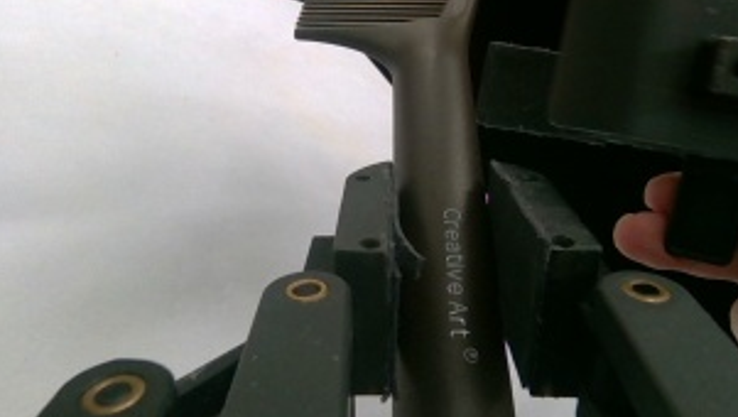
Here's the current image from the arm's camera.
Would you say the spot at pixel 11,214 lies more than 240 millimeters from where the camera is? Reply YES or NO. NO.
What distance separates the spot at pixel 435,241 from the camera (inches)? It's roughly 3.5 inches from the lens.
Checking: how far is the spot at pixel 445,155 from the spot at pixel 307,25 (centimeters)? That's roughly 6.0 centimeters.
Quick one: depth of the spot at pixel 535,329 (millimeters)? The spot at pixel 535,329 sits about 74 millimeters away.
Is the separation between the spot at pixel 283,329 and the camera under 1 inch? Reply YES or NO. NO.
